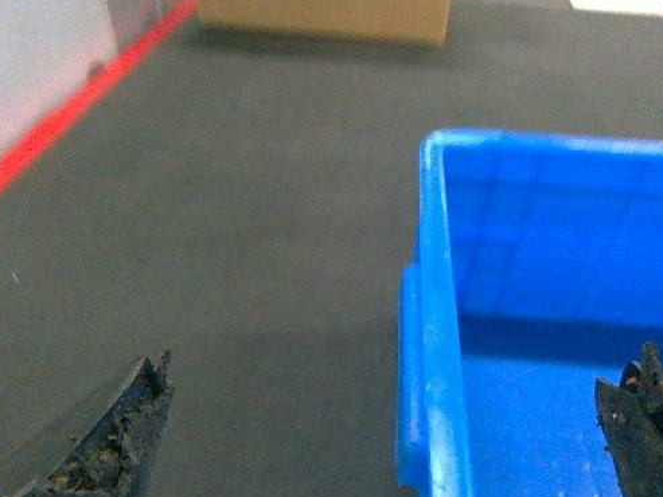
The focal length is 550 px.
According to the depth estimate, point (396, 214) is 57.2 centimetres from the camera.
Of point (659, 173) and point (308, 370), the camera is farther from point (308, 370).
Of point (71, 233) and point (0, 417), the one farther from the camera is point (71, 233).
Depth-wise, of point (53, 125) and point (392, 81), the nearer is point (53, 125).
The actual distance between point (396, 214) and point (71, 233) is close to 32.6 centimetres.
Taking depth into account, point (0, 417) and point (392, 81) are 68.5 centimetres apart.
